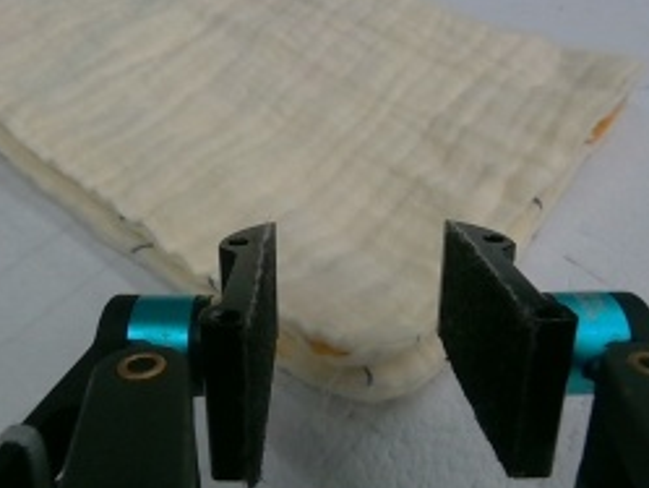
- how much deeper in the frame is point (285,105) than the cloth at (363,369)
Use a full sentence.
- Along the viewing axis, point (285,105) lies beyond the cloth at (363,369) by 57 millimeters.
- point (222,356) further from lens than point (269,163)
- No
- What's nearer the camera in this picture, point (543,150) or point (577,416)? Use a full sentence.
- Of point (577,416) and point (543,150), the one nearer the lens is point (577,416).
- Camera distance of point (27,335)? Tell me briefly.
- Point (27,335) sits 135 millimeters from the camera.
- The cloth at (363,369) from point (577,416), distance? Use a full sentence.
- The Euclidean distance from the cloth at (363,369) to point (577,416) measures 43 millimeters.
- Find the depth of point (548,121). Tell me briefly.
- Point (548,121) appears at a camera distance of 165 millimeters.
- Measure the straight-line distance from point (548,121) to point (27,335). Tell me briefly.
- The Euclidean distance from point (548,121) to point (27,335) measures 151 millimeters.
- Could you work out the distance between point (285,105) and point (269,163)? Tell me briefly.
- The 3D distance between point (285,105) and point (269,163) comes to 25 millimeters.
